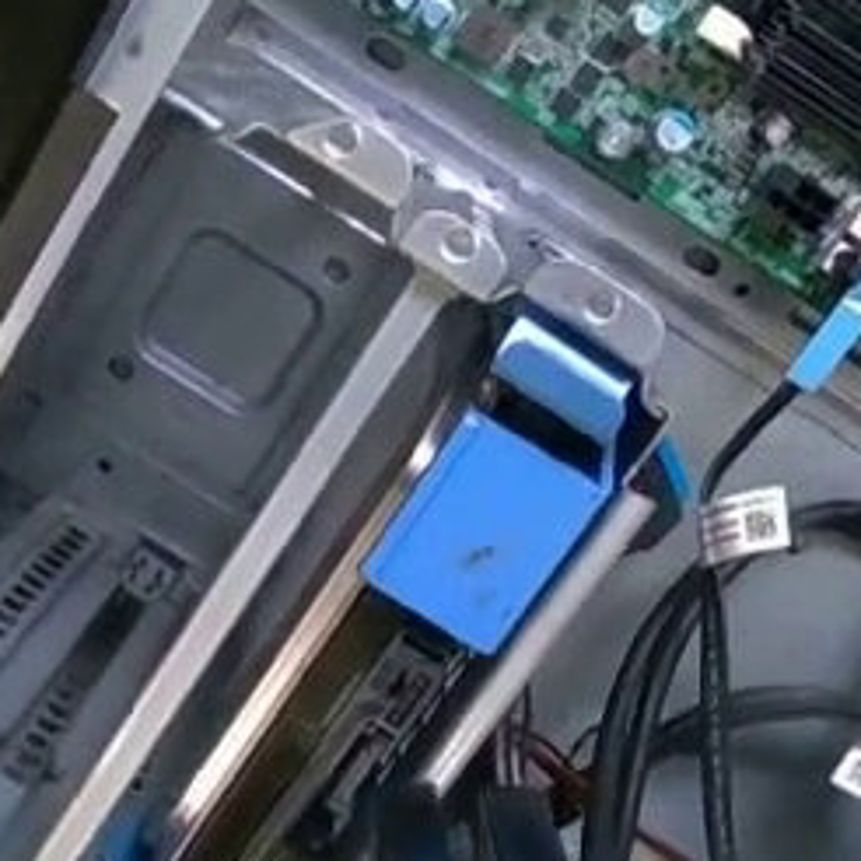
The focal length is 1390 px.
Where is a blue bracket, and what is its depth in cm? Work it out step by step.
Position in the image: (554, 432)
Endpoints: (432, 621), (600, 355)
Size in the image = √((600 - 432)² + (621 - 355)²) = 315 px
Real size ≈ 4.0 cm
Depth = focal length × real size / size in the image = 1390 × 4.0 / 315 = 17.7 cm
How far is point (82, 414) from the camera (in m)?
0.340
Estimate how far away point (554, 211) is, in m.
0.315
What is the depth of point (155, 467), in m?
0.343
